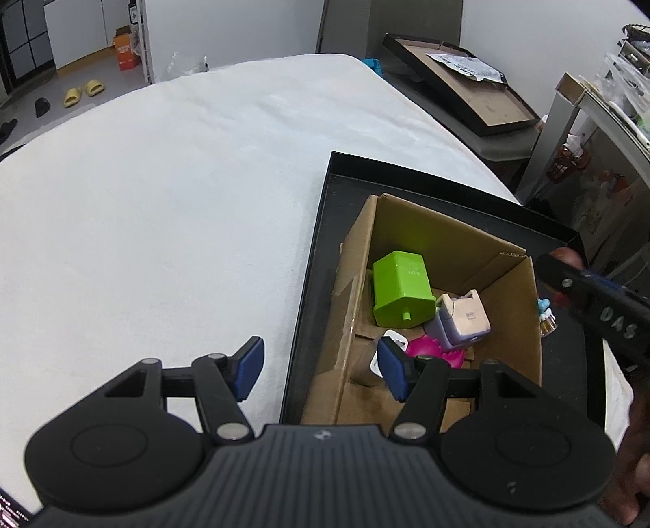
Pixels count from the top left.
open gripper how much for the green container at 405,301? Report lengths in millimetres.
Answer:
Probably around 46 mm.
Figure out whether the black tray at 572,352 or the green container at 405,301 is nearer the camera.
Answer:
The green container is closest.
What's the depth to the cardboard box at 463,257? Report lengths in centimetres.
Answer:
Close to 24.4 cm.
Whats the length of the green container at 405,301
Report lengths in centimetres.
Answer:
It's 6.6 cm long.
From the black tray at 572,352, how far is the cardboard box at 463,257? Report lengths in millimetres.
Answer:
Estimated: 245 mm.
